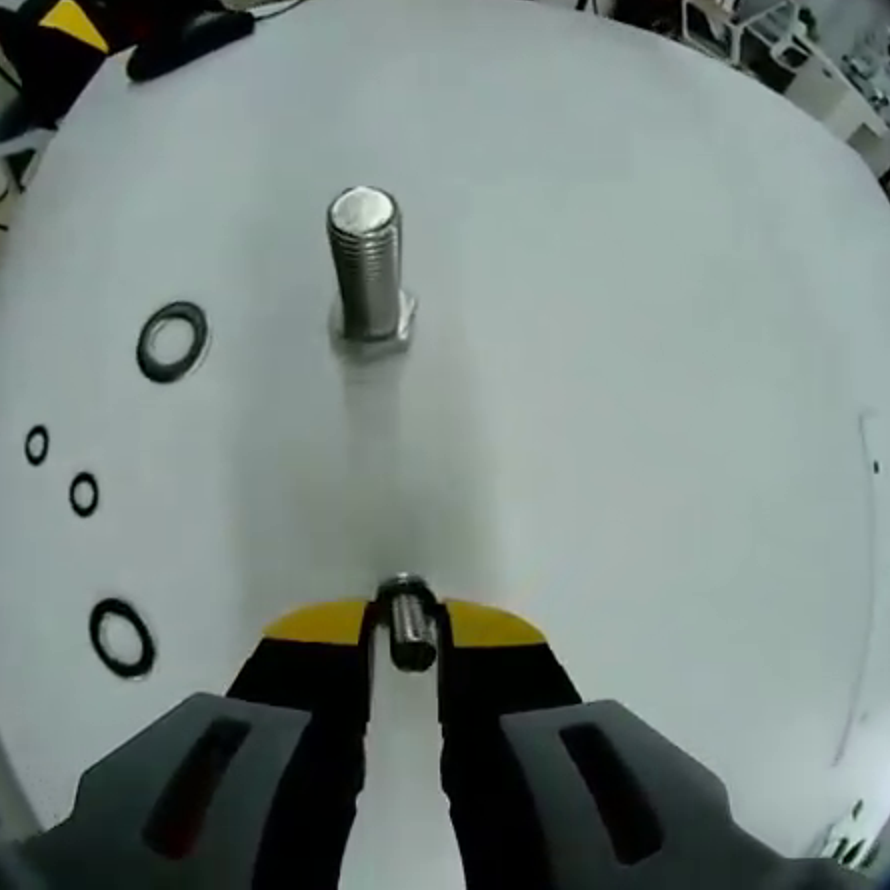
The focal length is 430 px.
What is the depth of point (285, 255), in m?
0.164
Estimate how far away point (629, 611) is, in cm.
13.0
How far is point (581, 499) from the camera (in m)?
0.141
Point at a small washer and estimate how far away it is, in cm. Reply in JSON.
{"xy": [109, 609], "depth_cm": 13.1}
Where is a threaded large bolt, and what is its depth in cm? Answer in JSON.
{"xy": [363, 221], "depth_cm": 9.2}
